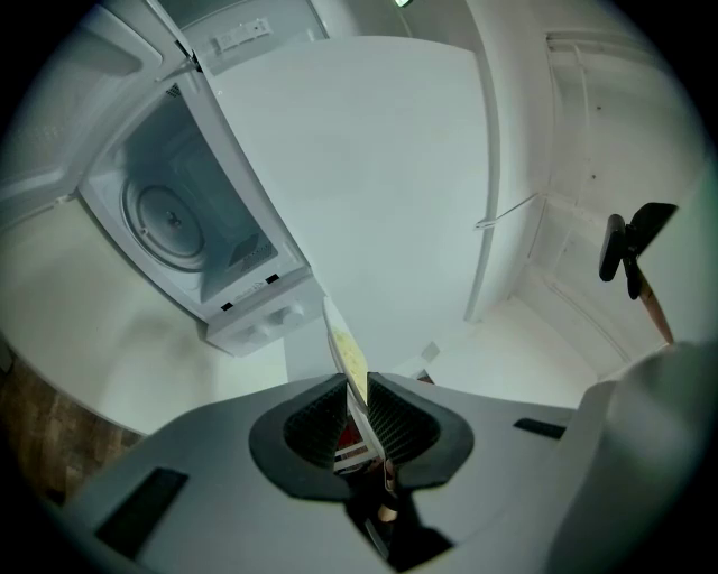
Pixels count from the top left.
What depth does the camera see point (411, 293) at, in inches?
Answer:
It's roughly 44.5 in from the lens.
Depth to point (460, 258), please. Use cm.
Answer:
It's about 113.4 cm away.
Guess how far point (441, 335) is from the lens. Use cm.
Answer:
The depth is 187.1 cm.
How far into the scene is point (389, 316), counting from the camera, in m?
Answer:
Approximately 1.192 m.
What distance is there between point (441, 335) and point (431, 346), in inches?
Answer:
roughly 7.1 in
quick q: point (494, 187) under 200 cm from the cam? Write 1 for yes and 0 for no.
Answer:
1
